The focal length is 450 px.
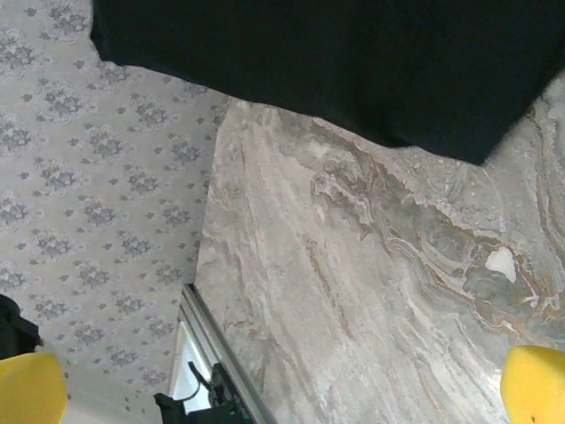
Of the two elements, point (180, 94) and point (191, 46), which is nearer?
point (191, 46)

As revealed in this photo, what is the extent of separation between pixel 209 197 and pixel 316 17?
0.527 metres

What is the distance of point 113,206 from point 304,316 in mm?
418

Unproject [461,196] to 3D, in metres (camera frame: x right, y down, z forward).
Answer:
(0.120, -0.011, 0.299)

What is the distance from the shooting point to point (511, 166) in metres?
0.267

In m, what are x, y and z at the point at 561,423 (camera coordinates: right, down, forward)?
(0.048, 0.037, 0.078)

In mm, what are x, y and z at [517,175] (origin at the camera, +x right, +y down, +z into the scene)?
(140, -22, 264)

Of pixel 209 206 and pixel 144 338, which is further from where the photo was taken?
pixel 144 338

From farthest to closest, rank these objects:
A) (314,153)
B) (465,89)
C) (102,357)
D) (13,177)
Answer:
(102,357) → (13,177) → (314,153) → (465,89)

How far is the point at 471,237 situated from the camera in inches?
11.45

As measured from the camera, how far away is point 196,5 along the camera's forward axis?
0.225 metres

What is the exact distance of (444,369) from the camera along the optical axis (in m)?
0.307

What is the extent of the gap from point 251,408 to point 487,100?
1.492ft

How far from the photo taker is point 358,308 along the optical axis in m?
0.390

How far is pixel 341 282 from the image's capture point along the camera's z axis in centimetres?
41.2

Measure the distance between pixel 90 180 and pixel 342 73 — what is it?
1.866 feet

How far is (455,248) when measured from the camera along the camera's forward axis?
301 millimetres

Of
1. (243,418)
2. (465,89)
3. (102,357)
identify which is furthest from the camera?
(102,357)

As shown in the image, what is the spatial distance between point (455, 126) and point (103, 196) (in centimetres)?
60.1

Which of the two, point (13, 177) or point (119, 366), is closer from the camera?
point (13, 177)

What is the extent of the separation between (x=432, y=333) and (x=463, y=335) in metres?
0.027

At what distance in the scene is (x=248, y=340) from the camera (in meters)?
0.587

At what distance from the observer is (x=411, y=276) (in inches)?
13.25
